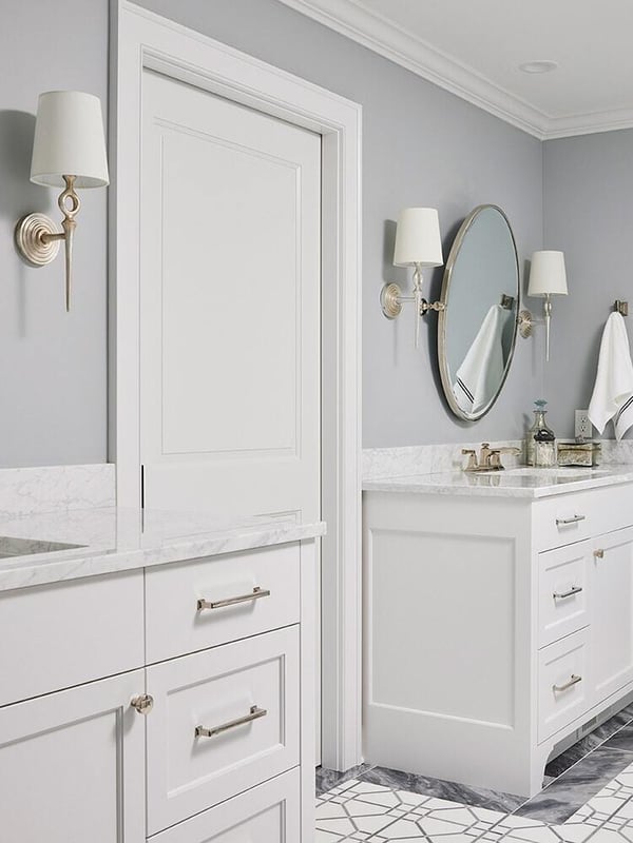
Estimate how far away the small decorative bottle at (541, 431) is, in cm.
402.3
